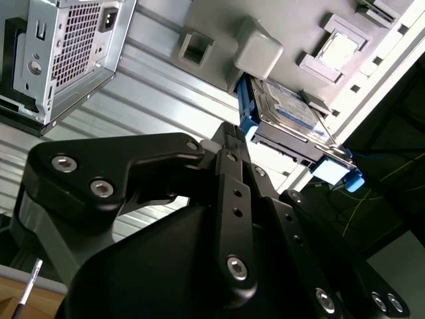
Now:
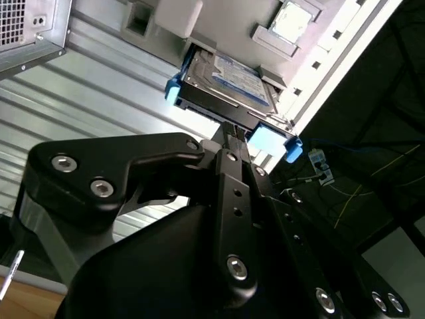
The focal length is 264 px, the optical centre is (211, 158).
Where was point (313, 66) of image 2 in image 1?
[351, 89]
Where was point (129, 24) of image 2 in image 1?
[184, 53]
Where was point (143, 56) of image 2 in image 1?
[190, 79]
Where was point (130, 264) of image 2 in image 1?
on the gripper
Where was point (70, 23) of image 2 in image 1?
[123, 50]
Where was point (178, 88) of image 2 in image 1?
[256, 127]
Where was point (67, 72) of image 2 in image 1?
[114, 94]
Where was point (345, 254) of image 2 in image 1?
on the gripper
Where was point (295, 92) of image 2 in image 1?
[333, 113]
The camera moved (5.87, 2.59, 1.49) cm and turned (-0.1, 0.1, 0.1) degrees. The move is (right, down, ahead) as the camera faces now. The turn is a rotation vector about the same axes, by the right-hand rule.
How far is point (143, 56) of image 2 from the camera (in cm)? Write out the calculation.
Match in image 1: (190, 79)
Lens distortion: small
Without the rotation = (190, 79) rotated by (0.1, -0.1, -0.1) degrees = (189, 79)
Shift in x = 189 − 143 = 46 px
Pixels from centre = 189 − 211 = -22 px
Depth = (focal length × move right − pixels from centre × move ahead) / shift = (264 × 5.87 − (-22) × 1.49) / 46 = (1549.68 − (-32.78)) / 46 = 1582.46 / 46 = 34.4 cm
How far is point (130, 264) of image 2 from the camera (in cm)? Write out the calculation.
Match in image 1: it moves with the camera, so can't triangulate
Depth ≈ 6.1 cm
